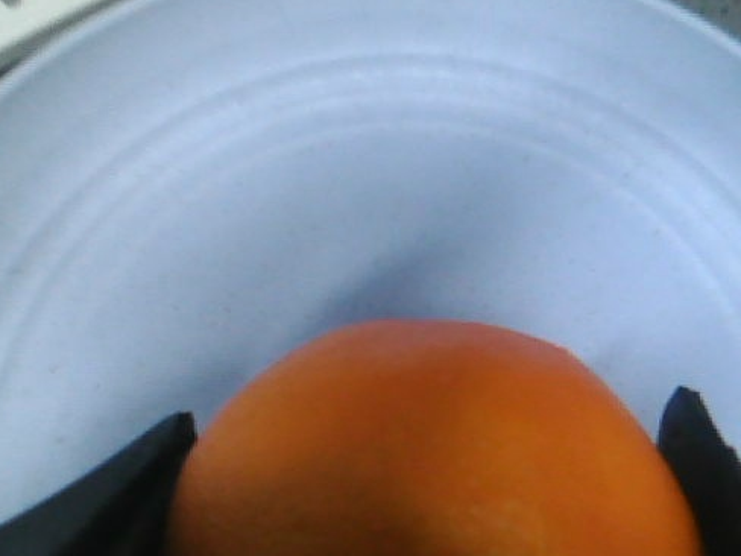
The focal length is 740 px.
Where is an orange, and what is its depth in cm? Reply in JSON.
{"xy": [430, 497], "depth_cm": 8.1}
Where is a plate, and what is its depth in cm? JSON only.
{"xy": [228, 173], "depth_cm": 17.2}
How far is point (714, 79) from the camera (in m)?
0.16
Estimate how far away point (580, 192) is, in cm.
18.1
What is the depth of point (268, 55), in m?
0.17
